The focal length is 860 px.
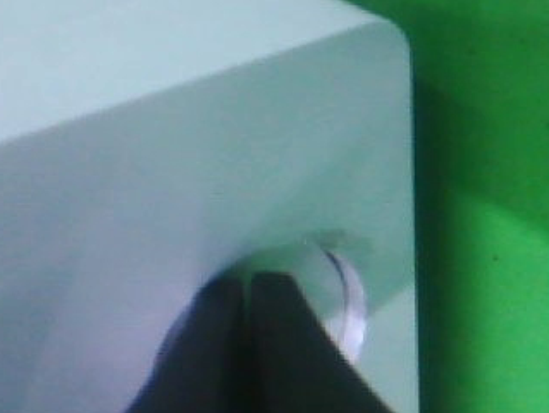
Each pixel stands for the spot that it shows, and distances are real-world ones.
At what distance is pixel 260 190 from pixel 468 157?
40 mm

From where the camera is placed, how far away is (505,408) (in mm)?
148

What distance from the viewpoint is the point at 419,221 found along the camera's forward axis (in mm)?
150

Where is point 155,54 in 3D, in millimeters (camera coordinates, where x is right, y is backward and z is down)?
(-15, -107, -19)

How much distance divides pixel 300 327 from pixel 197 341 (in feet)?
0.040

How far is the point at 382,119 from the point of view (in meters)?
0.116

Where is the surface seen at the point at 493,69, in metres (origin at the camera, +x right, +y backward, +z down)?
(0.031, -0.123, -0.019)

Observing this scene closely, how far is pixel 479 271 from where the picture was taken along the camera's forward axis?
0.141 m

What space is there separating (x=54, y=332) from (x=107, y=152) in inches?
0.91

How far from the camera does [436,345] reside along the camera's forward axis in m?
0.158

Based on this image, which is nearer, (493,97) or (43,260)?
(43,260)

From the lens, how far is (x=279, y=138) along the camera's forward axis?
0.108 meters

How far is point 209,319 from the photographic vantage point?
104 mm

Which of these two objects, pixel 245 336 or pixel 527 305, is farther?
pixel 527 305

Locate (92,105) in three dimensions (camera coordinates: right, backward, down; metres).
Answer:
(-0.021, -0.097, -0.011)

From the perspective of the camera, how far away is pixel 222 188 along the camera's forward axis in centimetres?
10.5

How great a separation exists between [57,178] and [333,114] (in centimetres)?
3.7

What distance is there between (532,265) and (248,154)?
5.0 cm

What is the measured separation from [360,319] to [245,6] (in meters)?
0.048

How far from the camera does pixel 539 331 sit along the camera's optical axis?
0.134 m

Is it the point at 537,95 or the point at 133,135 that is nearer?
the point at 133,135
